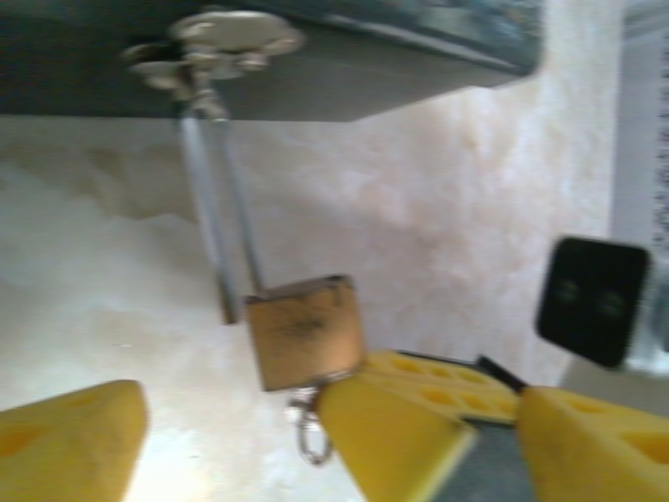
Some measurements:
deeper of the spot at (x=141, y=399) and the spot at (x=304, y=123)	the spot at (x=304, y=123)
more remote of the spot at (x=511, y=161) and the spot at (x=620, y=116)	the spot at (x=620, y=116)
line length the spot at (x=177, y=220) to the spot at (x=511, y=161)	11.0 inches
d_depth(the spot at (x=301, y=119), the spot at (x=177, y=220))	1.2 inches
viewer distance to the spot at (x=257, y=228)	6.5 inches
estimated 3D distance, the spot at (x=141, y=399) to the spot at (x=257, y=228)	3.3 inches
